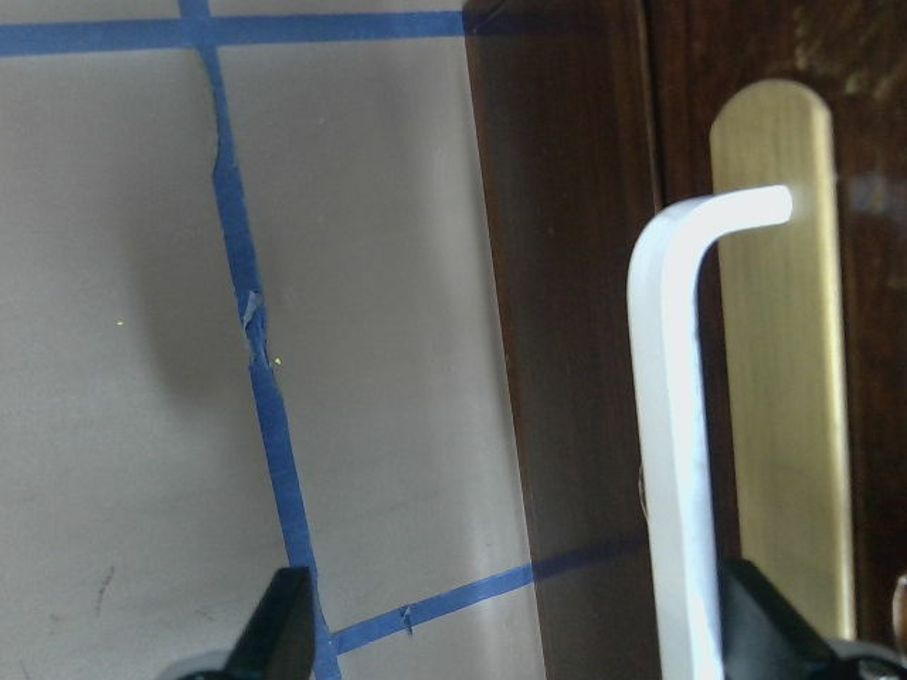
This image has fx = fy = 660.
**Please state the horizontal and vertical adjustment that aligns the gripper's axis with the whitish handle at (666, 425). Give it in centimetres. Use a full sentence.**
Before approaching the whitish handle at (666, 425), the arm must first move 3.2 cm to the right and 4.2 cm up.

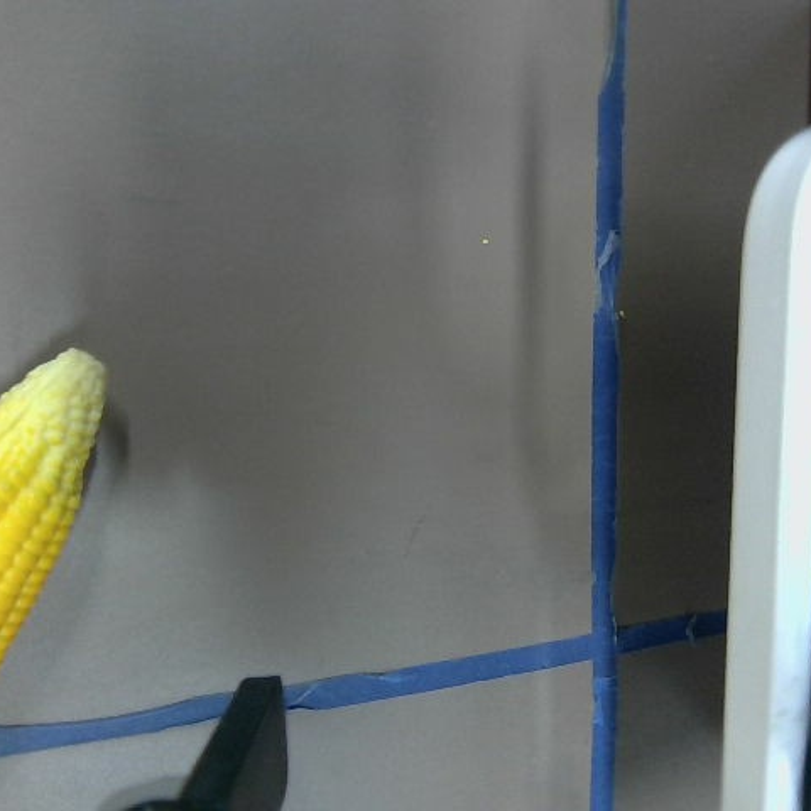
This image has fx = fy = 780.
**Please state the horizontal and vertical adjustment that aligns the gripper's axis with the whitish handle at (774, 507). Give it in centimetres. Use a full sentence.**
Before approaching the whitish handle at (774, 507), the arm must first move 4.0 cm to the right and 4.4 cm up.

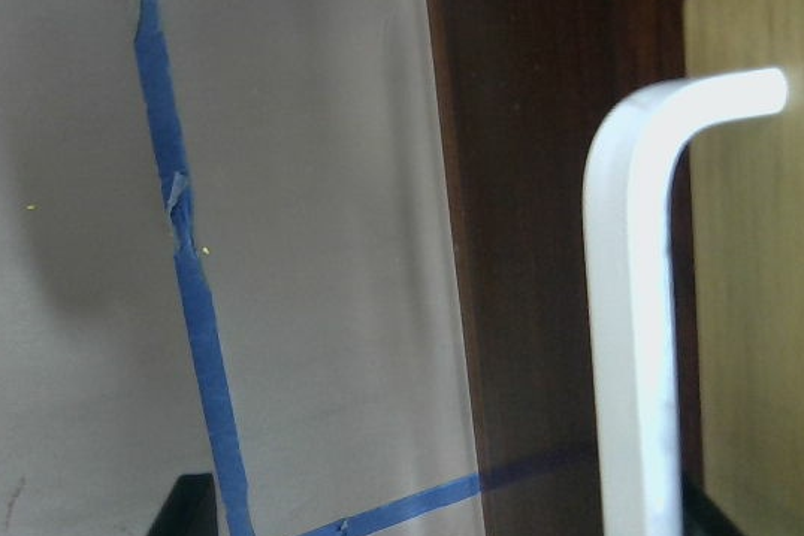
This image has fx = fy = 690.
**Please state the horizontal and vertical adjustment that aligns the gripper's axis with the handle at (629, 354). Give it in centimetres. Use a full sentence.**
Before approaching the handle at (629, 354), the arm must first move 3.2 cm to the right and 4.2 cm up.

